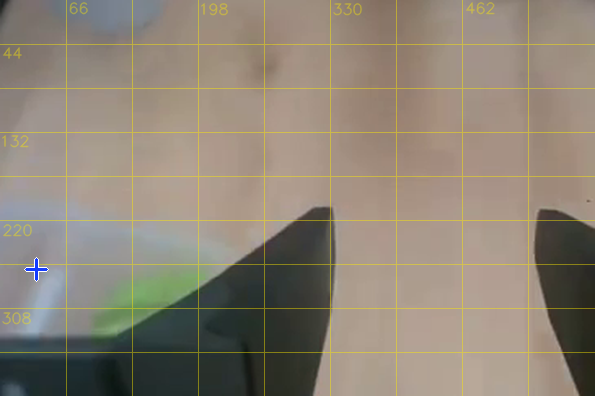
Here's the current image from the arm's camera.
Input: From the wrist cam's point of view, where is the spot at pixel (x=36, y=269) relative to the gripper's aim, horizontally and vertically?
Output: 24.2 cm to the left, then 14.2 cm down
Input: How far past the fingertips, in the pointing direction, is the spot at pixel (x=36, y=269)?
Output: 21.0 cm
